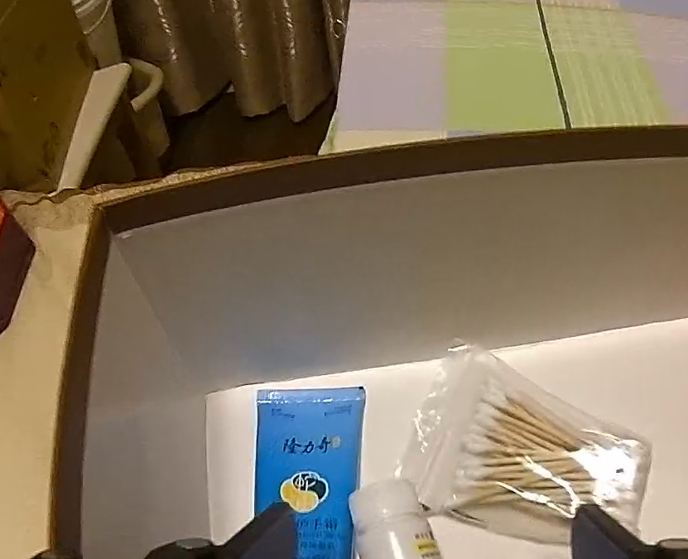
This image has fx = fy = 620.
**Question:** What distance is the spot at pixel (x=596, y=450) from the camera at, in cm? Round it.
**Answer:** 20

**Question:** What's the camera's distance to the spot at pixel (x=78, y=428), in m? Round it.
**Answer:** 0.14

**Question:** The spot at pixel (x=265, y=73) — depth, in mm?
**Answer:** 1483

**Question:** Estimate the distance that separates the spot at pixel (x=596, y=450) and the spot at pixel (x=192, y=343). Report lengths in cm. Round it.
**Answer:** 15

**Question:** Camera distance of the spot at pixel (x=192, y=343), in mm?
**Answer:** 229

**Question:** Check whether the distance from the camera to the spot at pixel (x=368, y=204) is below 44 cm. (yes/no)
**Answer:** yes

